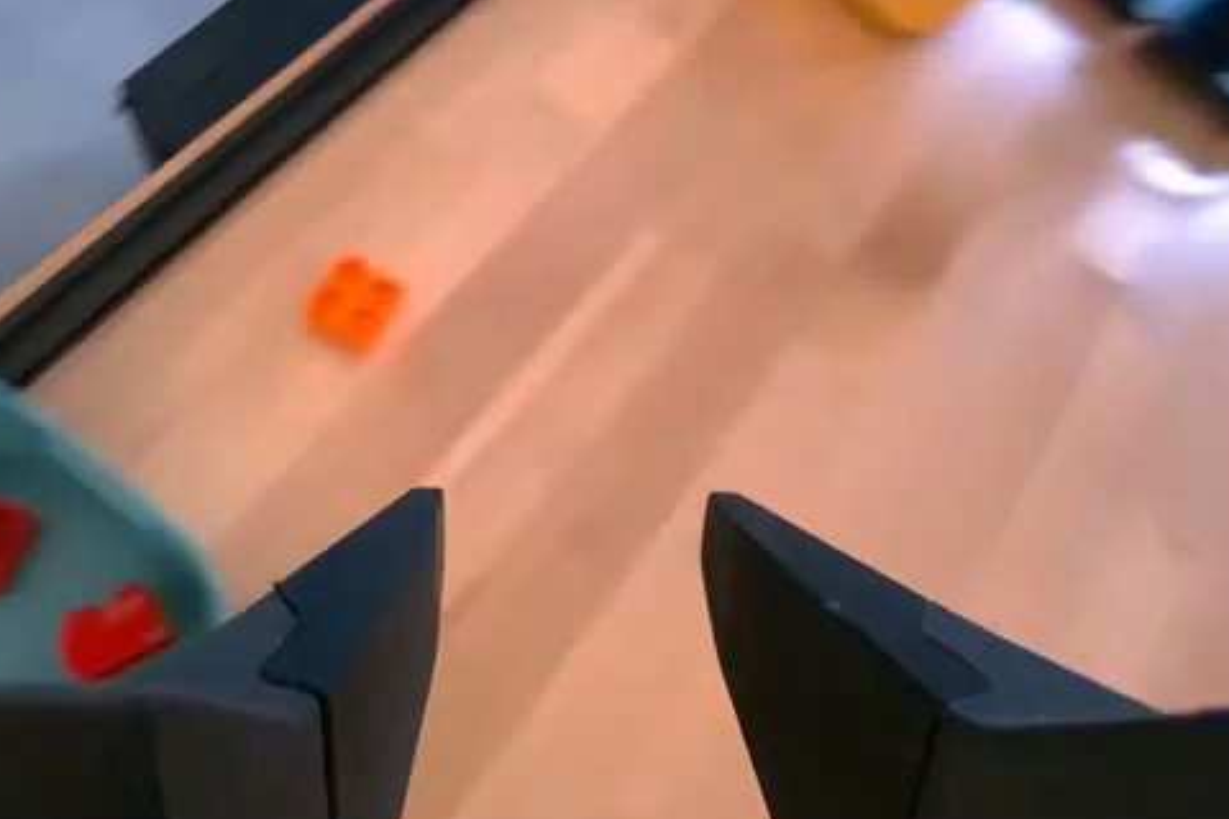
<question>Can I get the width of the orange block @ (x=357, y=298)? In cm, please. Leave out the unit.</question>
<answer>3.4</answer>
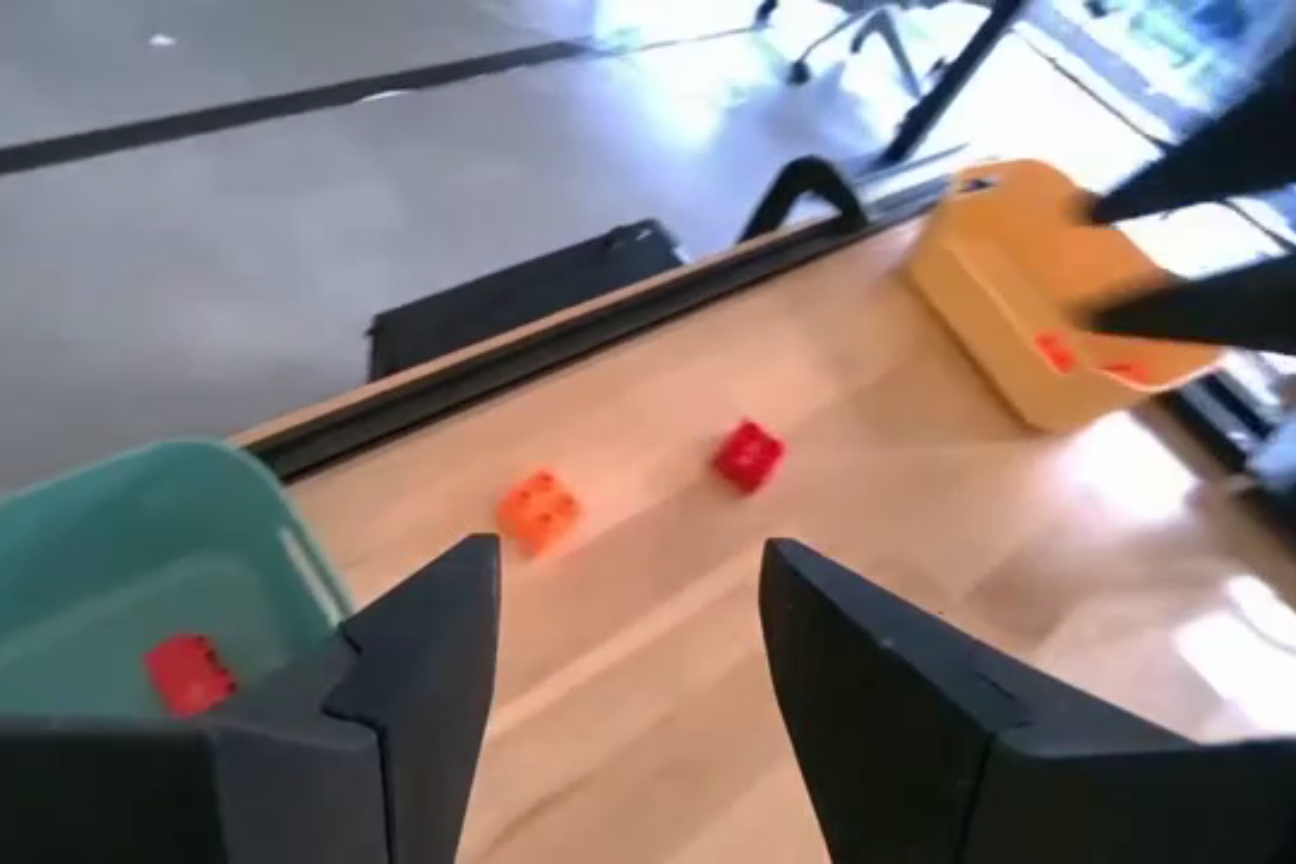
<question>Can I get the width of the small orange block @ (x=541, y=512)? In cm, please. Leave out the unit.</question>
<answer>3.6</answer>
